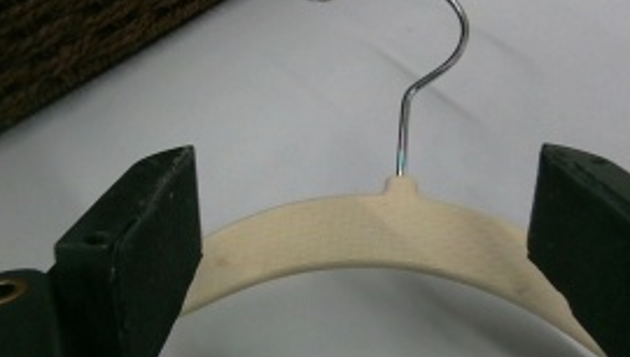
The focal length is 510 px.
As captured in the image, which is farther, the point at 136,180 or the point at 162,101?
the point at 162,101

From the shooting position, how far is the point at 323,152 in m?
0.184

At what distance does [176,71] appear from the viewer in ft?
0.710

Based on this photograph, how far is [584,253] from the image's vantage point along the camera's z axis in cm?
8.4

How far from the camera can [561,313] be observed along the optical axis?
0.113 m

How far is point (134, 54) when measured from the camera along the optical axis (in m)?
0.225

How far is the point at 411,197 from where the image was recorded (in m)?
0.140

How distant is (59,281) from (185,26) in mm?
184

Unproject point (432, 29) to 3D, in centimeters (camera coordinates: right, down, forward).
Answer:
(4.9, -6.3, 20.8)

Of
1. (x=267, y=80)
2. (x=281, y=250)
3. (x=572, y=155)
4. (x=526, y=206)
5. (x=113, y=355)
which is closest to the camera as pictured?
(x=113, y=355)

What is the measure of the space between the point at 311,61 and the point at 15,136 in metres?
0.126

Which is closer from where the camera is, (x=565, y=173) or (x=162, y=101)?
(x=565, y=173)

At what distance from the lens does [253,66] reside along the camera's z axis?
0.692 ft

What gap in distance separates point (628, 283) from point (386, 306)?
86 millimetres

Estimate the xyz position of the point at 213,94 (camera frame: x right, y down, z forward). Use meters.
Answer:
(-0.041, -0.035, 0.207)

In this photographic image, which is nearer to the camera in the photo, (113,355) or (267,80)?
(113,355)

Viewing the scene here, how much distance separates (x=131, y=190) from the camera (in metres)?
0.081

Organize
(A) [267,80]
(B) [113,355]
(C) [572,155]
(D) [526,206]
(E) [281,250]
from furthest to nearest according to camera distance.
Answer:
(A) [267,80] → (D) [526,206] → (E) [281,250] → (C) [572,155] → (B) [113,355]

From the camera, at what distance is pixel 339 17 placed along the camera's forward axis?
219mm

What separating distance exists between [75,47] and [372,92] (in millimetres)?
118

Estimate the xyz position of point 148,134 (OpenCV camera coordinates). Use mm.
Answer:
(-66, -18, 200)

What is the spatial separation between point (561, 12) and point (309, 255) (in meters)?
0.153

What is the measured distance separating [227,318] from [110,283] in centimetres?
9.7
